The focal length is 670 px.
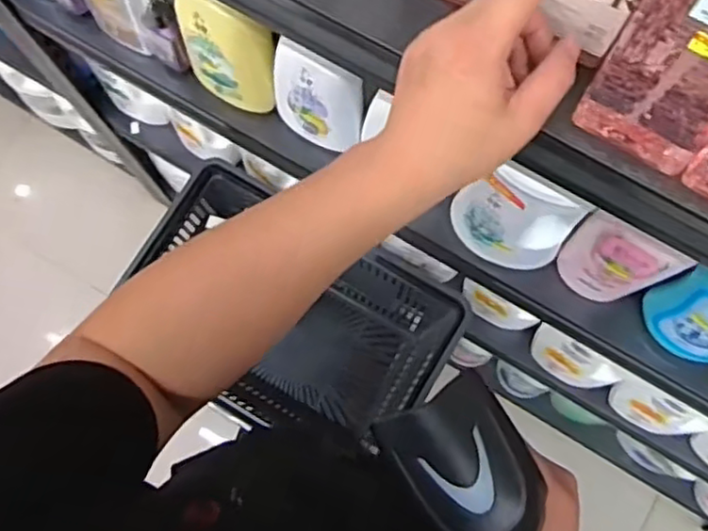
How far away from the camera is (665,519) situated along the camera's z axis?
1.60 metres

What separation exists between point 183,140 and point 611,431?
1024 millimetres

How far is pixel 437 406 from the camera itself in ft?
1.14

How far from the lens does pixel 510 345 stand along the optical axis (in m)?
1.12

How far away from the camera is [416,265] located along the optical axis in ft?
3.42

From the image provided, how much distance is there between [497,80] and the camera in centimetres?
37.9

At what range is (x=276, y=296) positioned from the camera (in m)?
0.45

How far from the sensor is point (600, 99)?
416mm

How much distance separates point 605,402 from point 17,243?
74.82 inches

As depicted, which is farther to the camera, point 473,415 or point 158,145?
point 158,145

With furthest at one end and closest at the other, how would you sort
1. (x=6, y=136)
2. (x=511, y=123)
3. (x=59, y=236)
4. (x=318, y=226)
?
(x=59, y=236), (x=6, y=136), (x=318, y=226), (x=511, y=123)

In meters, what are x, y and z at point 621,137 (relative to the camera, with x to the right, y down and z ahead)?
(0.168, -0.080, 0.424)

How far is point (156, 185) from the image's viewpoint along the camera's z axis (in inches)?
56.16

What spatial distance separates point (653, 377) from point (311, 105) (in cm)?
50.5

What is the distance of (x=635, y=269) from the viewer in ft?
2.07

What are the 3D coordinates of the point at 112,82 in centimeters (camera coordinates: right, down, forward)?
(-38.9, -29.5, 108.5)

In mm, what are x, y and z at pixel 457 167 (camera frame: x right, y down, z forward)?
(63, -59, 408)

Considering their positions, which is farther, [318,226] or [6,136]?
[6,136]

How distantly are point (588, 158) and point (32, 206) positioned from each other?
2162 millimetres

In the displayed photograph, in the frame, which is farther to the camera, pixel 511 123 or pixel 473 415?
pixel 511 123

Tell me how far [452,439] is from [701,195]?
0.754 feet

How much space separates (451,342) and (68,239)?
1800 millimetres

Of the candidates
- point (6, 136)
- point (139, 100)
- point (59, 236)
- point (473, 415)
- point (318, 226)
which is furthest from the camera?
point (59, 236)
